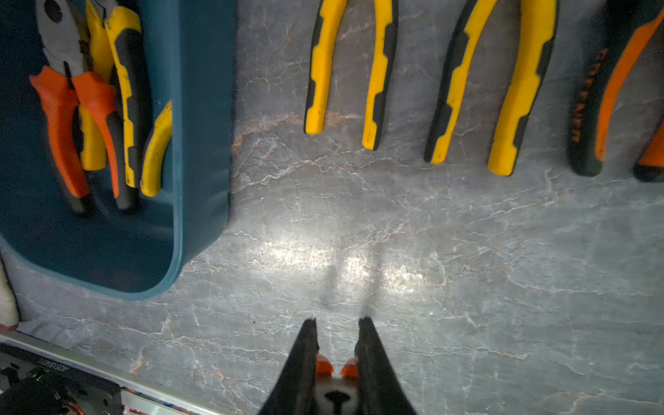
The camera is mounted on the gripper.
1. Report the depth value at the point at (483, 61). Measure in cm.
About 14.5cm.
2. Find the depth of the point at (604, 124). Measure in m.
Estimated at 0.125m.
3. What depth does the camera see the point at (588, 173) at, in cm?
I'd say 13.5cm.
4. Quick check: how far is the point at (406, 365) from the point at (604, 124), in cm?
Roughly 20.3cm.
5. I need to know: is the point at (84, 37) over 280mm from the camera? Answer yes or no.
No
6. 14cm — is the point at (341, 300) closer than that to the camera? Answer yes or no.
No
